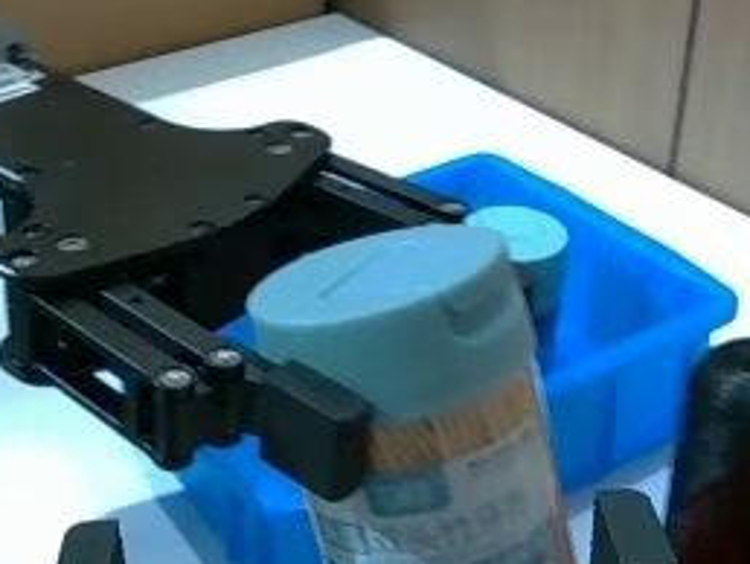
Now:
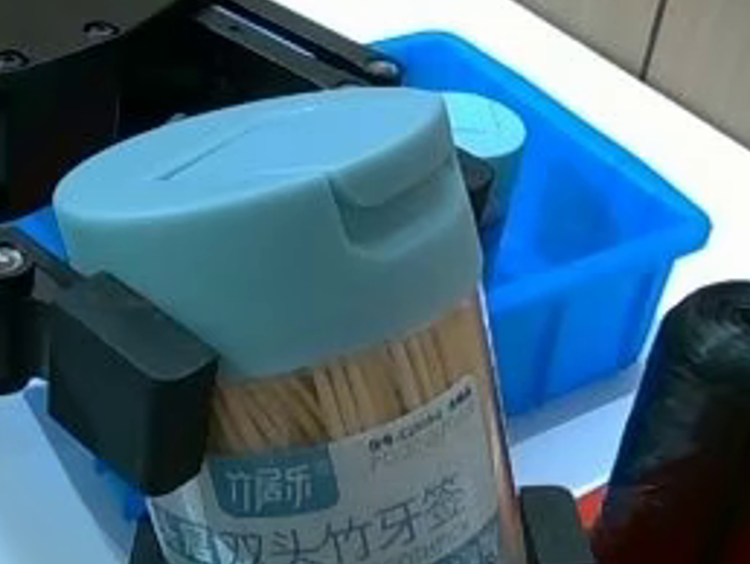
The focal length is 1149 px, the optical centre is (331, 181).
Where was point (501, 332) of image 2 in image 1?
[561, 405]
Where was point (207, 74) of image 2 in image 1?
[326, 222]
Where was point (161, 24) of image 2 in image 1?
[293, 191]
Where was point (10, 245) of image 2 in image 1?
[229, 347]
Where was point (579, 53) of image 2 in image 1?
[612, 158]
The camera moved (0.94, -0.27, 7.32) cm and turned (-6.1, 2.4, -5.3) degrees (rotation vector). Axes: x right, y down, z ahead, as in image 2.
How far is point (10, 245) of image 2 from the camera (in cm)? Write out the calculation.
Match in image 1: (229, 347)
Lens distortion: small
Corrected for the turn = (229, 347) rotated by (6.1, -2.4, 5.3) degrees = (172, 212)
Shift in x = 172 - 10 = 162 px
Pixels from centre = 172 - 331 = -159 px
Depth = (focal length * move right - pixels from centre * move ahead) / shift = (1149 * 0.94 - (-159) * 7.32) / 162 = (1080.06 - (-1163.88)) / 162 = 2243.94 / 162 = 13.9 cm
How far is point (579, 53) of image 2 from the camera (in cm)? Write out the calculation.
Match in image 1: (612, 158)
Lens distortion: small
Corrected for the turn = (612, 158) rotated by (6.1, -2.4, 5.3) degrees = (570, 60)
Shift in x = 570 - 579 = -9 px, too small to triangulate
Depth by eye: about 70.1 cm
